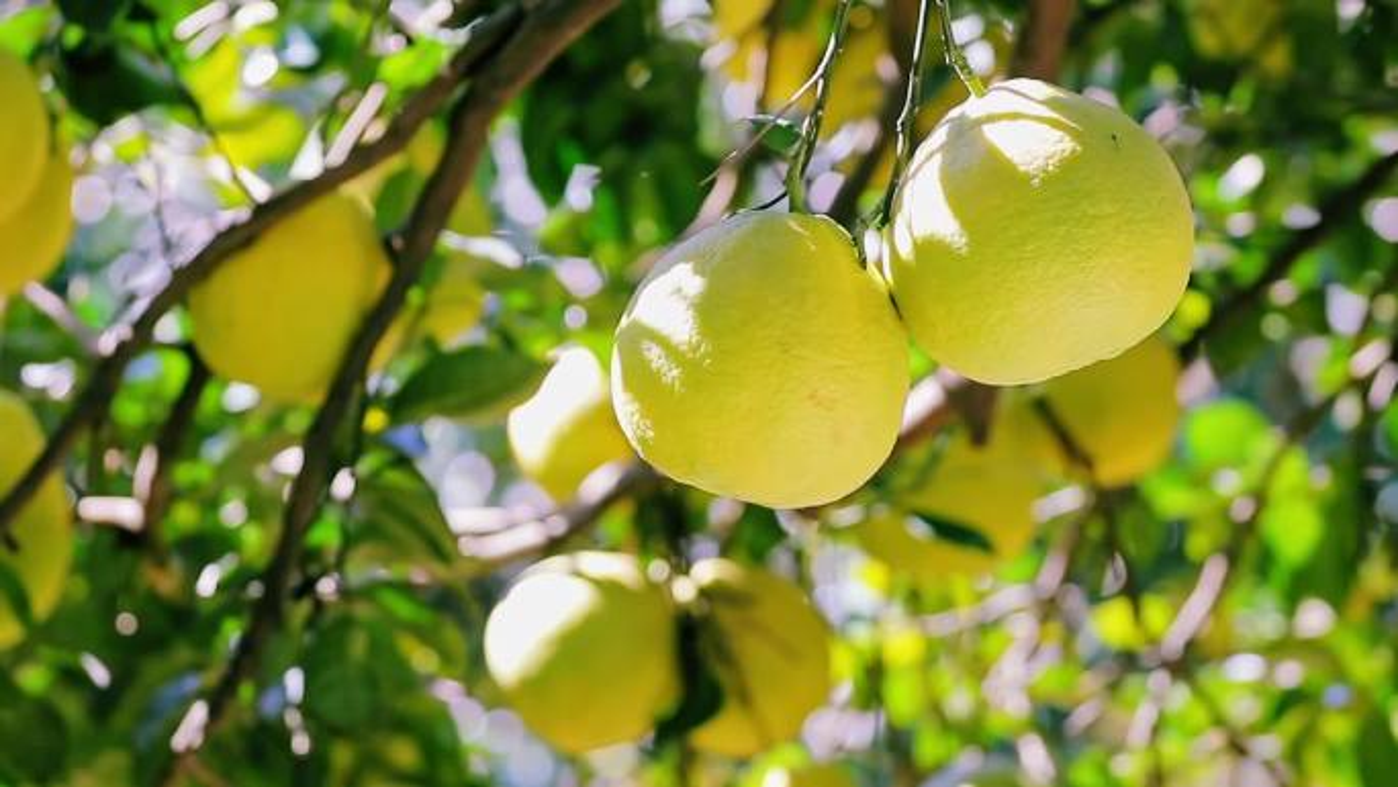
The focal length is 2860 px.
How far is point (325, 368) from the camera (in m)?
1.824
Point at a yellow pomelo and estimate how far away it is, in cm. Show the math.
Pixel: (1039, 236)
Edges: (904, 317), (1161, 154)
Size in the image = √((1161 − 904)² + (317 − 154)²) = 304 px
True size ≈ 13.8 cm
Depth = focal length × true size ÷ size in the image = 2860 × 13.8 ÷ 304 = 129.8 cm
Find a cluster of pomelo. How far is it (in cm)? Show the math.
Pixel: (636, 659)
Edges: (485, 642), (828, 663)
Size in the image = √((828 − 485)² + (663 − 642)²) = 344 px
True size ≈ 22.6 cm
Depth = focal length × true size ÷ size in the image = 2860 × 22.6 ÷ 344 = 187.9 cm
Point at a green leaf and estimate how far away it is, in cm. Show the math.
Pixel: (469, 385)
Edges: (389, 403), (546, 368)
Size in the image = √((546 − 389)² + (403 − 368)²) = 161 px
True size ≈ 10.4 cm
Depth = focal length × true size ÷ size in the image = 2860 × 10.4 ÷ 161 = 184.7 cm
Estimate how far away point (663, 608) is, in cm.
189.4
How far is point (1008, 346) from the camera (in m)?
1.296
